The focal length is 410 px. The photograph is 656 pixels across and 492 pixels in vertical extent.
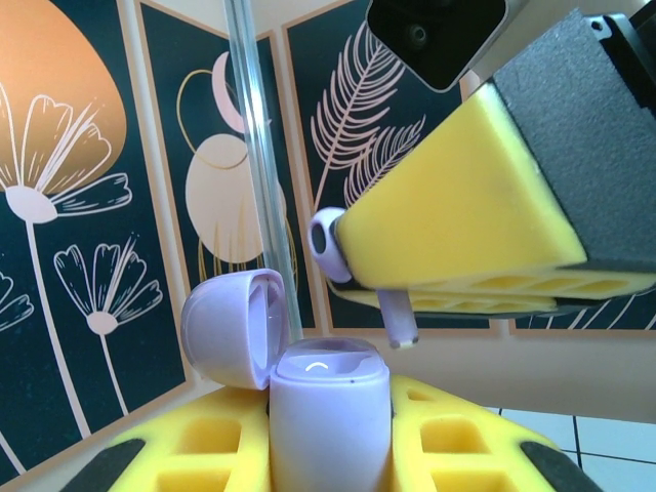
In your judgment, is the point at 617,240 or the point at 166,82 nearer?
the point at 617,240

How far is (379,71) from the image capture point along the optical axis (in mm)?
721

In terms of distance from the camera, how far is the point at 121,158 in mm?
587

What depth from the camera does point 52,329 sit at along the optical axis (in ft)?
1.592

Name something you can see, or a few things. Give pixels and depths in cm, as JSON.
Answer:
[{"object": "purple charging case", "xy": [328, 420], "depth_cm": 6.1}]

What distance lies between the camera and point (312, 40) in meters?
0.775

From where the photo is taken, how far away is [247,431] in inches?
2.76

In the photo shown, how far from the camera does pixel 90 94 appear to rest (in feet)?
1.823

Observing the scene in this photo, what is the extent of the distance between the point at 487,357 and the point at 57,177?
70.6 cm

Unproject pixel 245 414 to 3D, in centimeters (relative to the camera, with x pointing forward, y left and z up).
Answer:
(7.2, 1.4, -3.0)

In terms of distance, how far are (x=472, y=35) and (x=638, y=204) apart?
8.3 centimetres

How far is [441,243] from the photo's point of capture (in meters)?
0.071

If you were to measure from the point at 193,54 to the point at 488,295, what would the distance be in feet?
2.571

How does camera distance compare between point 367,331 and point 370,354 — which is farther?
point 367,331

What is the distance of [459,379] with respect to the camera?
2.386 ft

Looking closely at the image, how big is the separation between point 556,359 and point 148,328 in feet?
2.104

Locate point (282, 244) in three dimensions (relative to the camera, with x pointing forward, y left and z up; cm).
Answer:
(86.2, 9.2, 0.8)

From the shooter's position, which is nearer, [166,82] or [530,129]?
[530,129]
